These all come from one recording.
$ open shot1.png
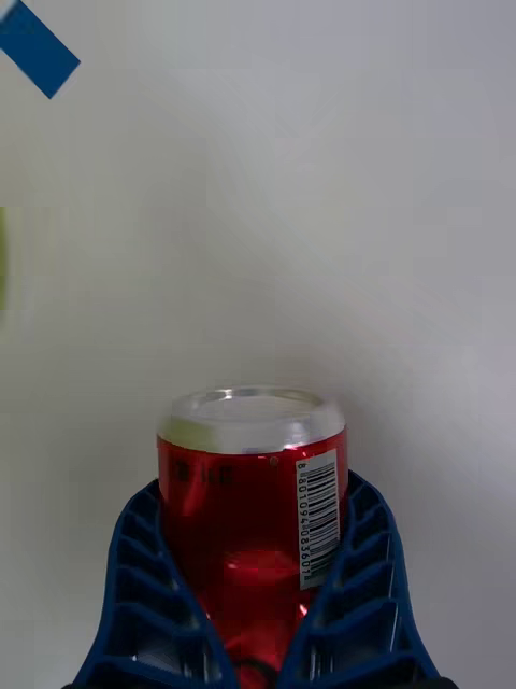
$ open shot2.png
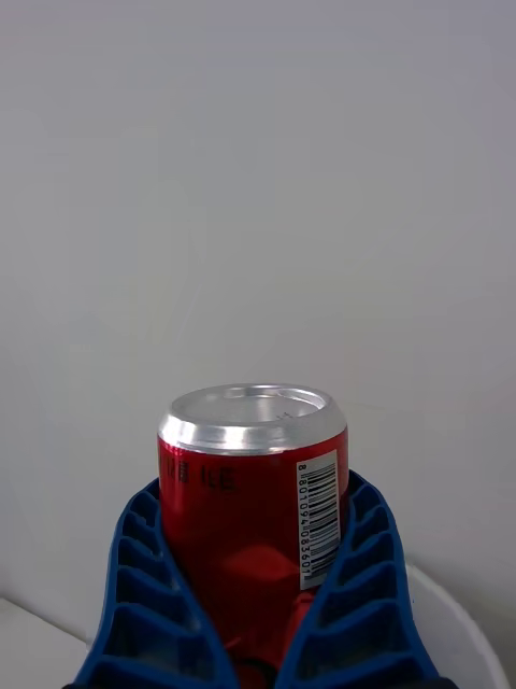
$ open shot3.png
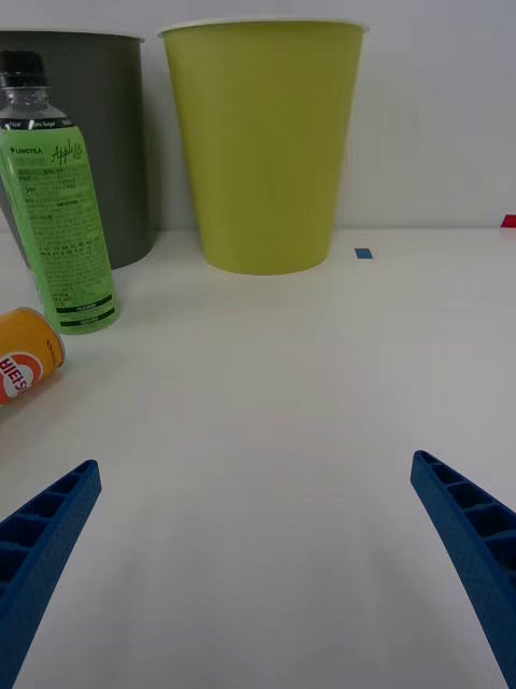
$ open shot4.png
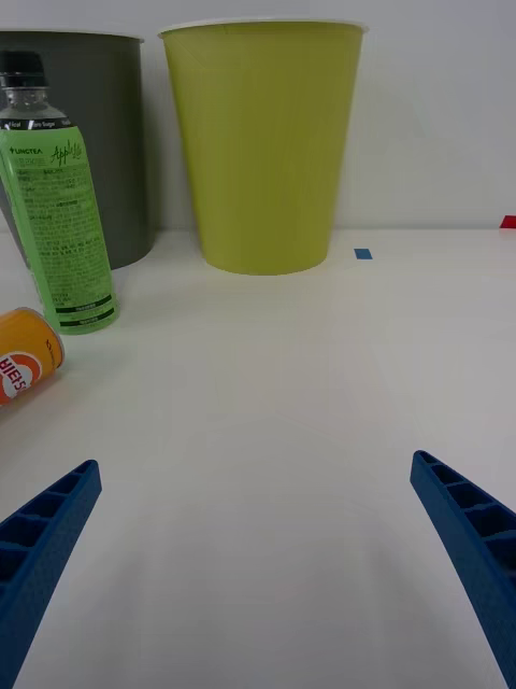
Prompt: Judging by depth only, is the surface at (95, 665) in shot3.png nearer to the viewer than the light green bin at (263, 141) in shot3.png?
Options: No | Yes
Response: Yes

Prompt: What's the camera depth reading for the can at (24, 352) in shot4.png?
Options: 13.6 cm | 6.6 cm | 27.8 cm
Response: 27.8 cm

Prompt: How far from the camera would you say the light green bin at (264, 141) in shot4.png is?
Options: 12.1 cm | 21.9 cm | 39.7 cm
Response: 39.7 cm

